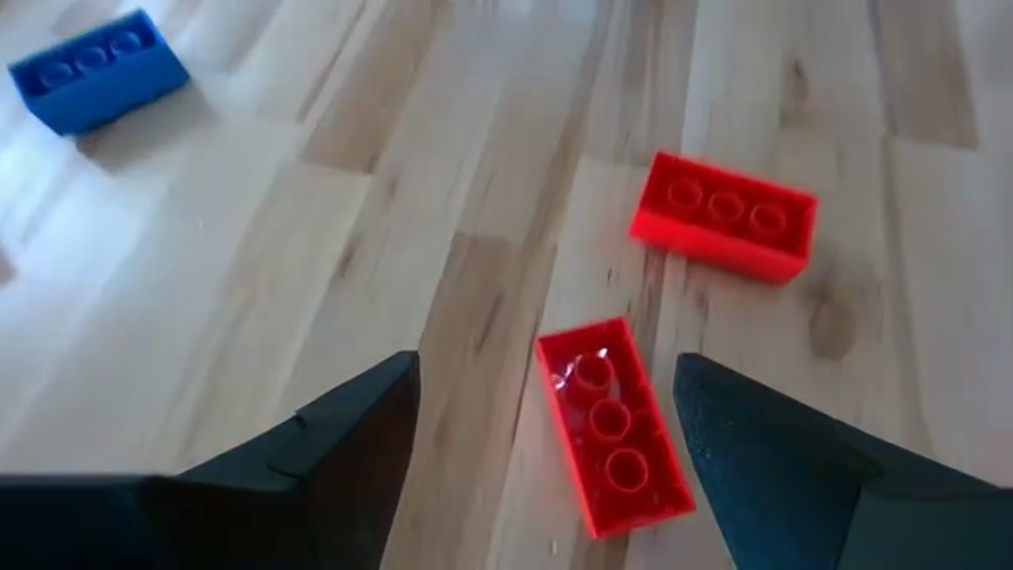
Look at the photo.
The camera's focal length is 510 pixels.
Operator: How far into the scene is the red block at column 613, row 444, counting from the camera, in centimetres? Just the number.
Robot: 15.9
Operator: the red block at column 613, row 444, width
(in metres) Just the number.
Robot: 0.032
